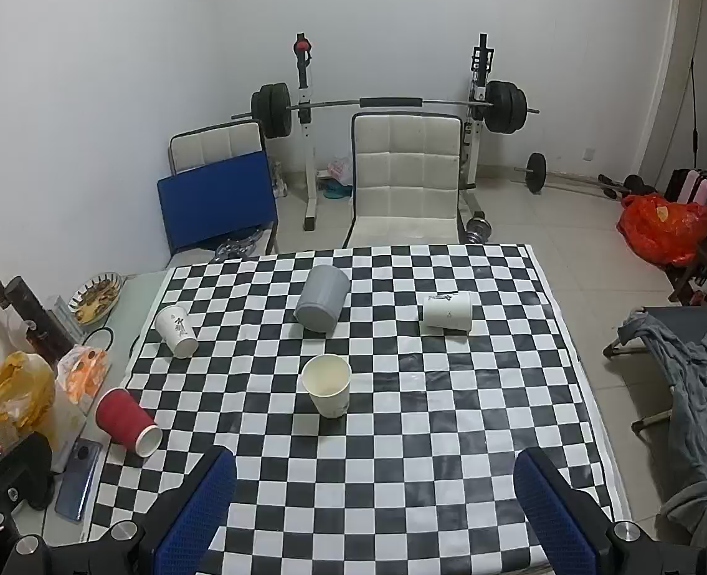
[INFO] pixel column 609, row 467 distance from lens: 0.47 m
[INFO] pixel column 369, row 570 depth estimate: 0.40 m
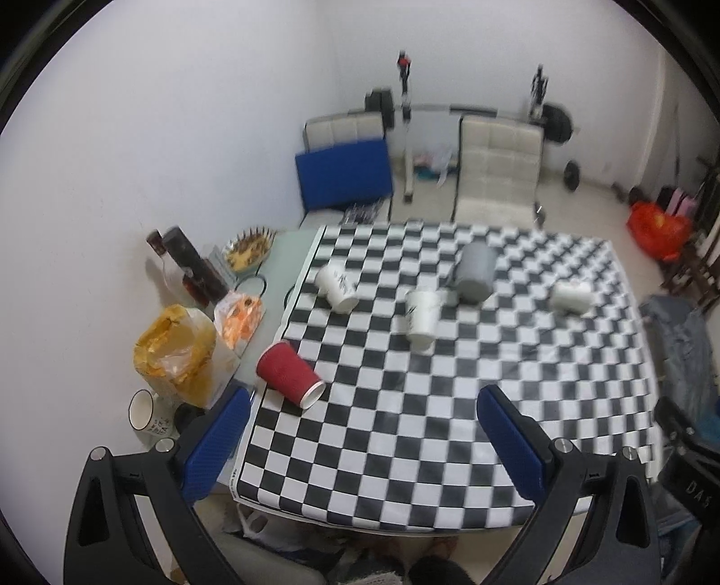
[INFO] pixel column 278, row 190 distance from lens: 1.06 m
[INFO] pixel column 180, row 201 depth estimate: 0.56 m
